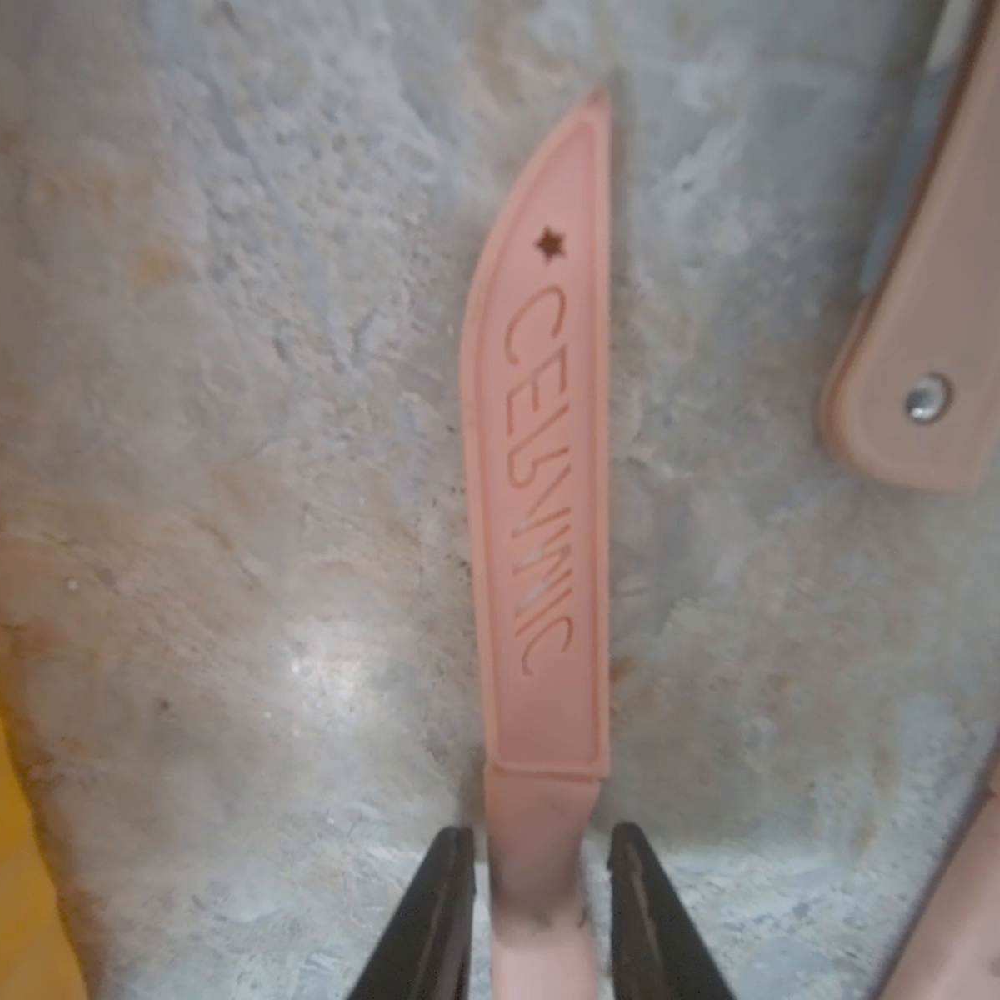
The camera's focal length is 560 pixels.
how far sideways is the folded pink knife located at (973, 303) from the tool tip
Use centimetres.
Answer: 5.2 cm right
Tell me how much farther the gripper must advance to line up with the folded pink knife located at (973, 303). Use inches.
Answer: About 0.4 in
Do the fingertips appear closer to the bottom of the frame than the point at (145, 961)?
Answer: No
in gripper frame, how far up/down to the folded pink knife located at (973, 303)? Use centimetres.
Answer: 8.0 cm up
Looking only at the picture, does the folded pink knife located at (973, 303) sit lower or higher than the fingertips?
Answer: Higher
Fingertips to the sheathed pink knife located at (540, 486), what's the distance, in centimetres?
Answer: About 5.8 cm
